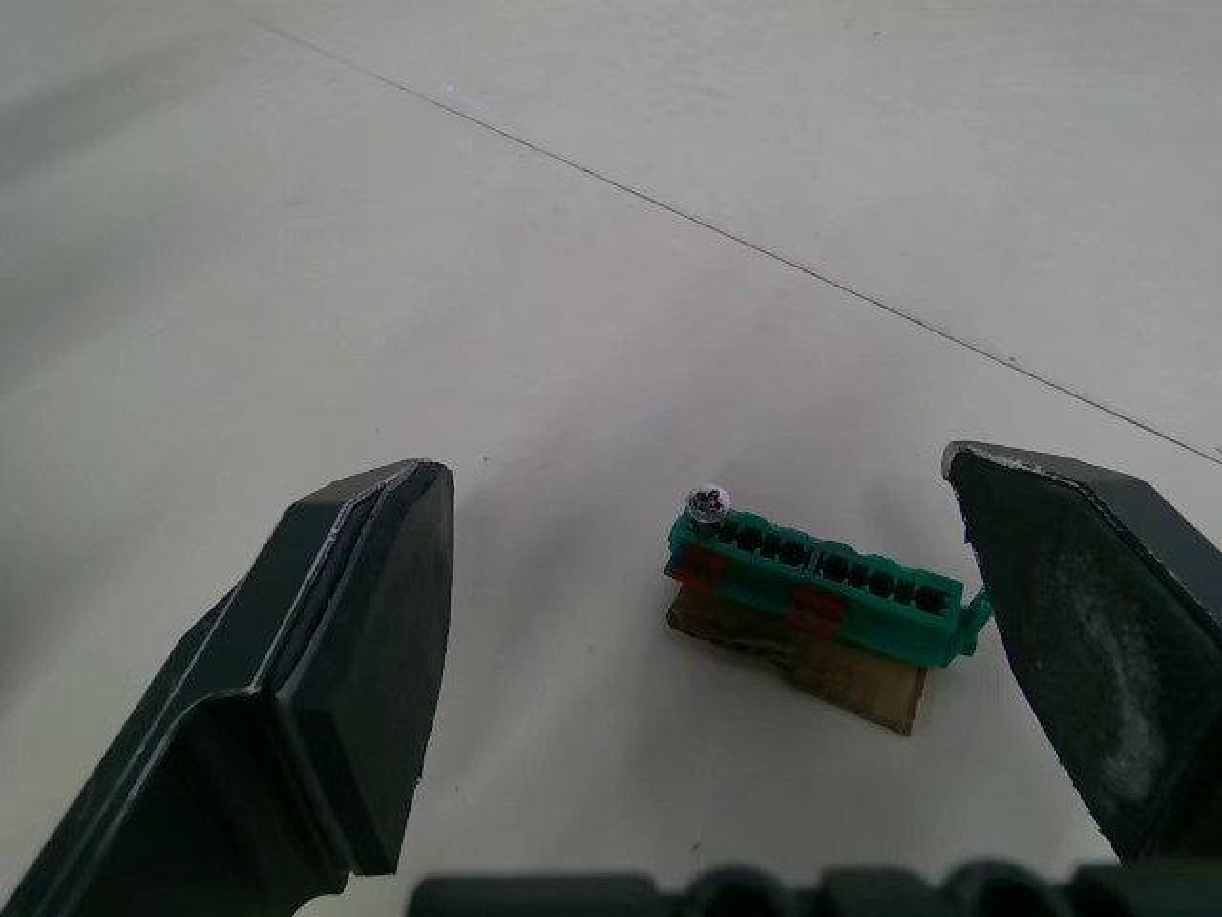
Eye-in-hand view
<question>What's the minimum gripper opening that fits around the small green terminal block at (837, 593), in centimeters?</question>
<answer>1.4 cm.</answer>
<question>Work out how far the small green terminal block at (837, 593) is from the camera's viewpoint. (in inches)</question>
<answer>4.4 in.</answer>
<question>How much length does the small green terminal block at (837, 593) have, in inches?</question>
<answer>1.9 in.</answer>
